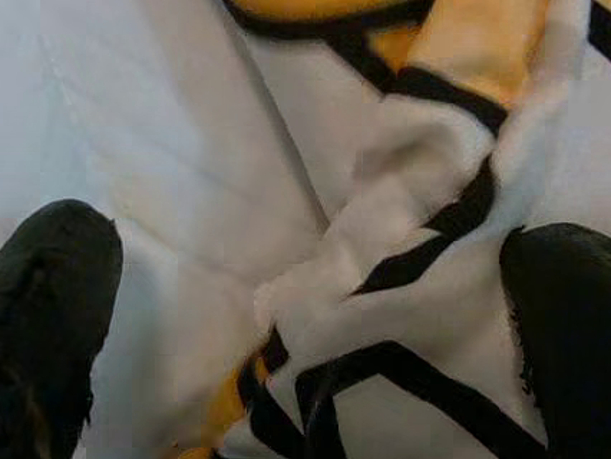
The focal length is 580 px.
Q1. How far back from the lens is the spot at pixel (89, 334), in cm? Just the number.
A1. 8.2

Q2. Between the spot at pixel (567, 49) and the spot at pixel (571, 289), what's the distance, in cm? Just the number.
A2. 4.0

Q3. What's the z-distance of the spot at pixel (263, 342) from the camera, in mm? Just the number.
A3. 103

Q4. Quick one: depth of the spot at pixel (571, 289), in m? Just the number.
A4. 0.084

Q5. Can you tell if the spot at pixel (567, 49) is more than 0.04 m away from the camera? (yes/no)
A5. yes

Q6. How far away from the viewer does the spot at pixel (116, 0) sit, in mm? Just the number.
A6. 120

